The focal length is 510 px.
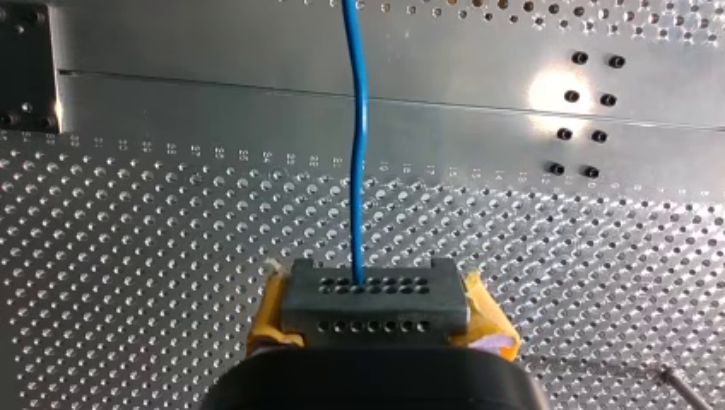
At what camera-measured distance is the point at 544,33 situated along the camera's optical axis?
0.407 m

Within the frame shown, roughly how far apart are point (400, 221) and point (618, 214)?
0.624ft

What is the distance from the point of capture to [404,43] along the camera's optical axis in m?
0.409

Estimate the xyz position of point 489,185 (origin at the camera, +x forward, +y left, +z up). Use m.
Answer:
(0.445, -0.108, 0.030)

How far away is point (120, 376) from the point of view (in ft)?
1.648

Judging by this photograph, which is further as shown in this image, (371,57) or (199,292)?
(199,292)

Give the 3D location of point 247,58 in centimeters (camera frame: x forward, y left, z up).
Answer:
(41.3, 9.4, 12.9)

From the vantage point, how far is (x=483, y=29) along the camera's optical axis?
16.00 inches

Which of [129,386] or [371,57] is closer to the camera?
[371,57]

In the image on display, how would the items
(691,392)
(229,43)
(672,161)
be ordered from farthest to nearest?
(691,392) → (672,161) → (229,43)

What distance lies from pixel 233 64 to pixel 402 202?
18.0 centimetres

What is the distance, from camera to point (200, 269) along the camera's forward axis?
0.469 metres

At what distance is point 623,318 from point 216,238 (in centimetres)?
38.5

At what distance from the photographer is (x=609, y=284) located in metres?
0.475

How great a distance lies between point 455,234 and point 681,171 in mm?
198

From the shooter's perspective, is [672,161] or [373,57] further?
[672,161]

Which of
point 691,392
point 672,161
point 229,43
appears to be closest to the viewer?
point 229,43

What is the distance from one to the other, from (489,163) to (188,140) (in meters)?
0.255

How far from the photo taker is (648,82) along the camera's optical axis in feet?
1.374

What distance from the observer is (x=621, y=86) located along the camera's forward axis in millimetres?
420

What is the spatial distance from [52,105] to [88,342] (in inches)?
8.73

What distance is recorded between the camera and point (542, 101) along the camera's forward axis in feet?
1.390

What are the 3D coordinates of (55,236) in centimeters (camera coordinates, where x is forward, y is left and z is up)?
(45.9, 27.4, -1.5)
